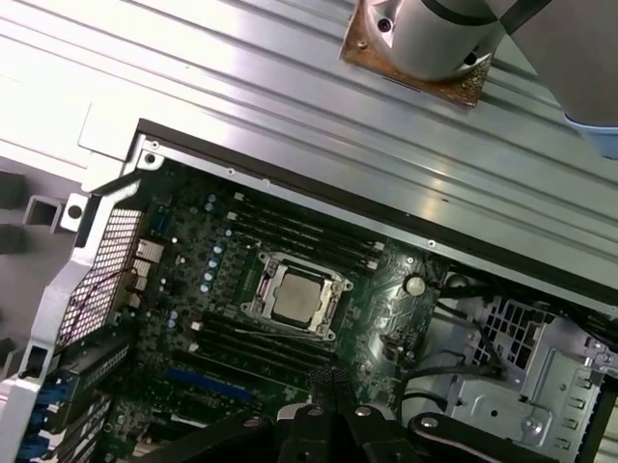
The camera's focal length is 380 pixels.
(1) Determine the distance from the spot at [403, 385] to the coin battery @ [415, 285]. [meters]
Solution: 0.106 m.
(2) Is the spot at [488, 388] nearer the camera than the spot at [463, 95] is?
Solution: Yes.
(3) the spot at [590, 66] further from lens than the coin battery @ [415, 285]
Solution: No.
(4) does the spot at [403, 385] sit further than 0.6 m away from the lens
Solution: No.
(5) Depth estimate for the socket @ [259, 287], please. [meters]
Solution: 0.386 m.
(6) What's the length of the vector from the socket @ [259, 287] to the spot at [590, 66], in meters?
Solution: 0.313 m.
